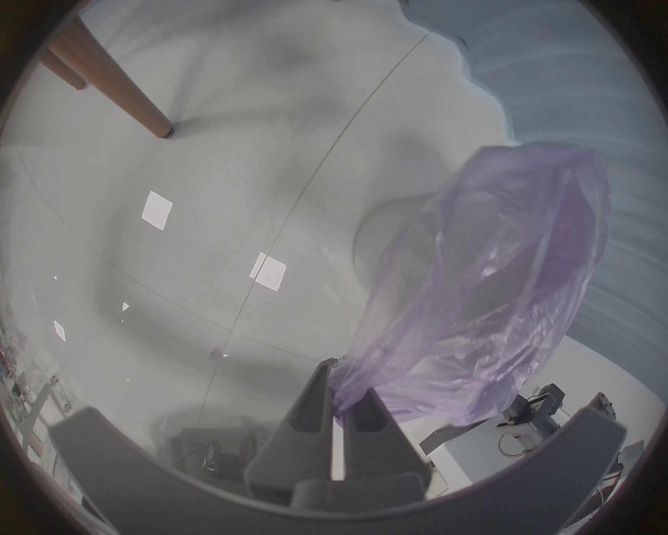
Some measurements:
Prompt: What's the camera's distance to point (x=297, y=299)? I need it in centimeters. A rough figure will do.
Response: 28 centimeters.

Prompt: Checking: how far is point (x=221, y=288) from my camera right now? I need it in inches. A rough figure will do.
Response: 10 inches.

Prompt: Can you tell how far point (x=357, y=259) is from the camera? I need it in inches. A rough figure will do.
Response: 11 inches.

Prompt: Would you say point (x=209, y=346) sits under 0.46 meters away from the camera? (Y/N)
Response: Y.

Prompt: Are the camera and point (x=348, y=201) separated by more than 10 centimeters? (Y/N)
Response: Y.

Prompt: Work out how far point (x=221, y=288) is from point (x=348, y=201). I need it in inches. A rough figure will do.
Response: 9 inches.

